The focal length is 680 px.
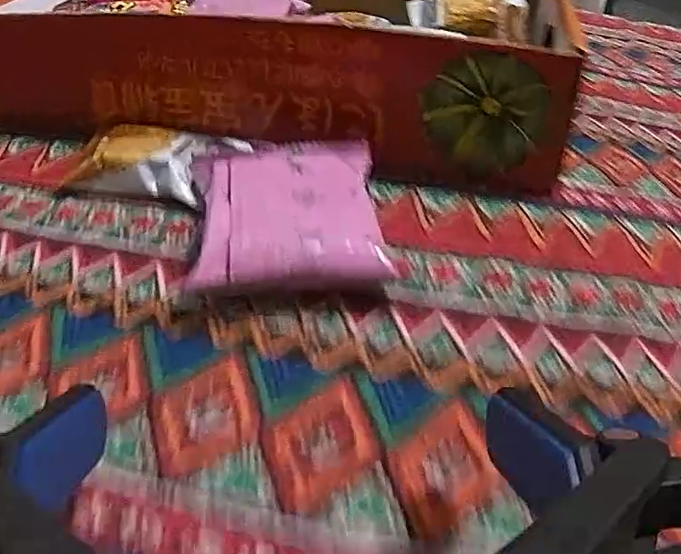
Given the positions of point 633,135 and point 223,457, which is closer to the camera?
point 223,457

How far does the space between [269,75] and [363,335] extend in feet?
0.45

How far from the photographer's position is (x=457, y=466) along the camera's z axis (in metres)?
0.18

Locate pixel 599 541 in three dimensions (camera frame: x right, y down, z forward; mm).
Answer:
(29, 30, 68)

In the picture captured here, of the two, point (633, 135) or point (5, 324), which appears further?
point (633, 135)

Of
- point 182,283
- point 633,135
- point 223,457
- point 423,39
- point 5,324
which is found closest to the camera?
point 223,457

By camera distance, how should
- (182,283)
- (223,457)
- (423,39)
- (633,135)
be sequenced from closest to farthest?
(223,457)
(182,283)
(423,39)
(633,135)

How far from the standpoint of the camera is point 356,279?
23.1cm

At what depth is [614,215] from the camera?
0.956 ft

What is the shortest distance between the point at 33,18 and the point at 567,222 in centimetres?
27.6

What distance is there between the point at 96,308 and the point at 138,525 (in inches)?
3.64

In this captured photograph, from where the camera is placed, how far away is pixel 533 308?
0.24 metres

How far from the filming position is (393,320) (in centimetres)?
22.9

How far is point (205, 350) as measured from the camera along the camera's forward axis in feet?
0.70

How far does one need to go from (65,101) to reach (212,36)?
98 millimetres

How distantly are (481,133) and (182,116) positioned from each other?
0.468ft

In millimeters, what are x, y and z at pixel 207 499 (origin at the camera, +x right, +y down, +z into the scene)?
(-34, 58, 168)

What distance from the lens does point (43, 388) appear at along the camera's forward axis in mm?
194

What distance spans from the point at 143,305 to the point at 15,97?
0.605 feet

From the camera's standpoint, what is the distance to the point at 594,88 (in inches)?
16.80

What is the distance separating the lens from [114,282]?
0.24m

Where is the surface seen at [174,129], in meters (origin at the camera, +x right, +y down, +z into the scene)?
(-0.082, -0.073, 0.323)

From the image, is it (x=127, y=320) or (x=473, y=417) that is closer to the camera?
(x=473, y=417)
